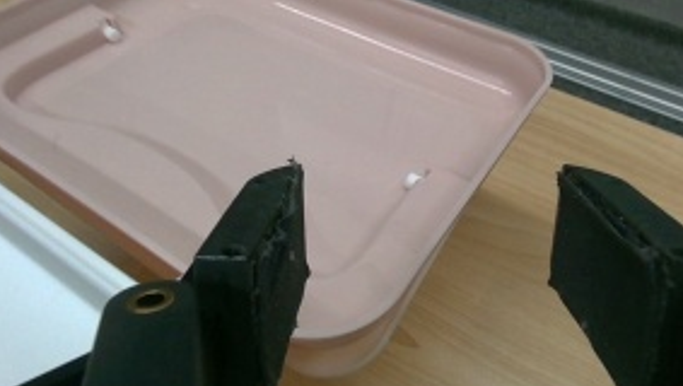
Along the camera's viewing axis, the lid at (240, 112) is 22.4cm out.
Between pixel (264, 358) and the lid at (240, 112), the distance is 16.3cm.
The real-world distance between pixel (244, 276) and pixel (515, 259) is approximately 21.7cm.
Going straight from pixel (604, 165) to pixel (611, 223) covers 23.6cm.
